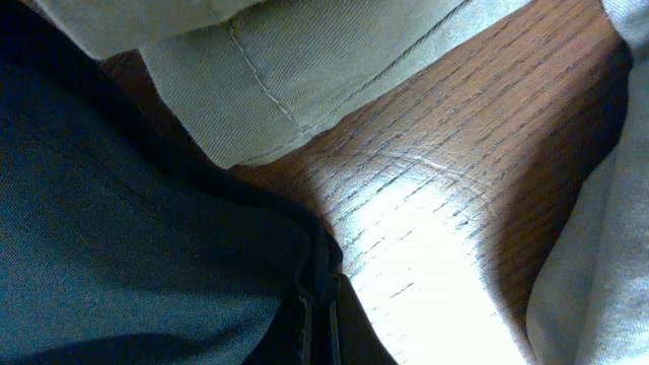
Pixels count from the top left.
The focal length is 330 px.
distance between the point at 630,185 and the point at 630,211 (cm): 0.5
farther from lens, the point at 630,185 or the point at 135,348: point at 135,348
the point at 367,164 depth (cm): 8.0
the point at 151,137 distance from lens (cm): 7.4
